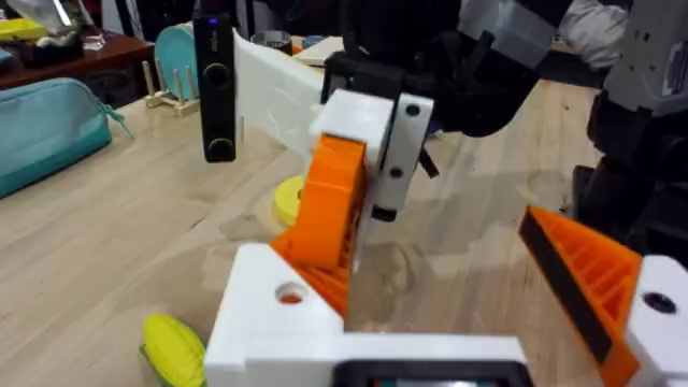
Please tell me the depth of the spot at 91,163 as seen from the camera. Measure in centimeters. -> Estimated at 52.5 cm.
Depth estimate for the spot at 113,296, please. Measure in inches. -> About 13.8 in.
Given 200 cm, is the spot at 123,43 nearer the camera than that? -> Yes
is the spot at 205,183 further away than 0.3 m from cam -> Yes
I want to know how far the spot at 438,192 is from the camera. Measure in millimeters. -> Roughly 499 mm from the viewpoint.
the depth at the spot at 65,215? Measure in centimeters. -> Looks like 43.7 cm.
